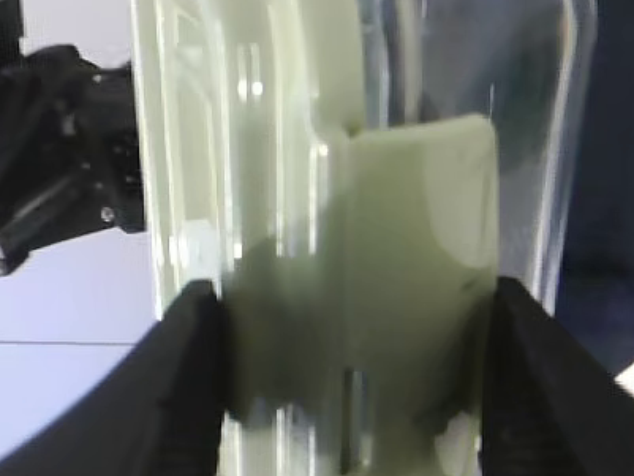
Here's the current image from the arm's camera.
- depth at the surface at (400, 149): 8.3 centimeters.
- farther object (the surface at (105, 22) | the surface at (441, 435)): The surface at (105, 22).
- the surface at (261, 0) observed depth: 8.7 centimeters.
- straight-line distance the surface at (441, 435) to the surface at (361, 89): 4.7 centimeters.
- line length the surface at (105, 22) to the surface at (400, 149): 91.7 centimeters.
